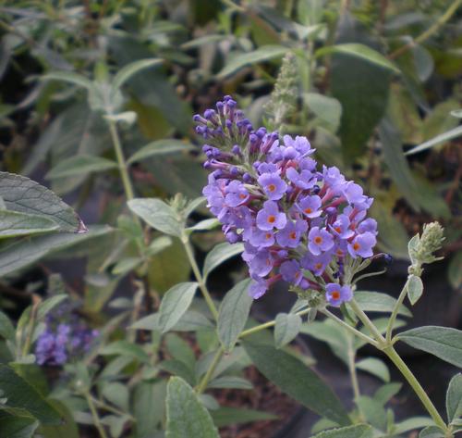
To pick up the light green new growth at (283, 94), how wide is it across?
0.4 inches
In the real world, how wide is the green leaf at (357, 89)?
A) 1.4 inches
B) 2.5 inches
A
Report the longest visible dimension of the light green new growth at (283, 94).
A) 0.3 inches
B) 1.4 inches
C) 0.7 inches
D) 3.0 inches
B
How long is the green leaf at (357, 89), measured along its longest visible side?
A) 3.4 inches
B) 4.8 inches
A
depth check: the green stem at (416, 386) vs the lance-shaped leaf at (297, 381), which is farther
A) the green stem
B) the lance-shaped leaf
B
